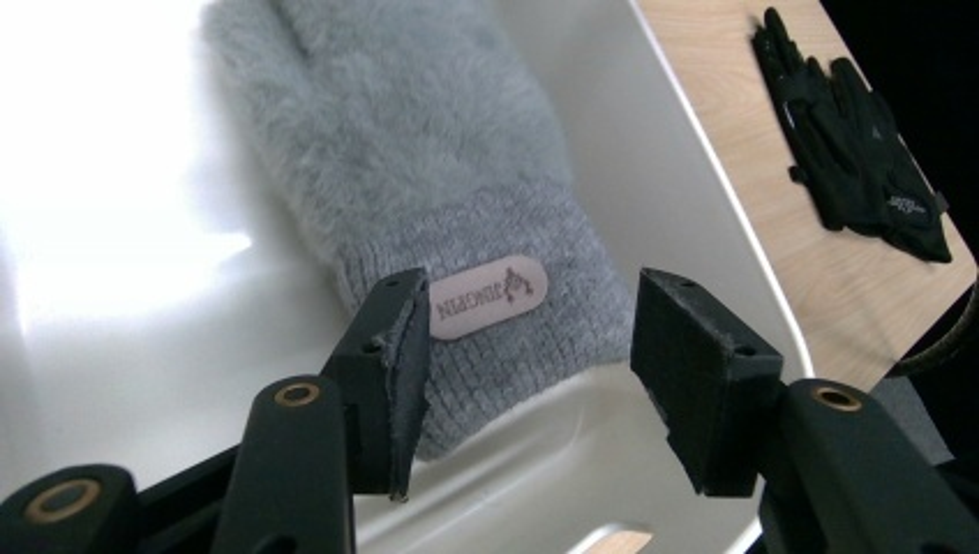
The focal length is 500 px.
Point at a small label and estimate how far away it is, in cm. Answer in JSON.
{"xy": [488, 298], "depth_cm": 13.6}
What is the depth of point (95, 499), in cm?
5.0
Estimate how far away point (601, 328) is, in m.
0.143
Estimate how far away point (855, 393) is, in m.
0.067
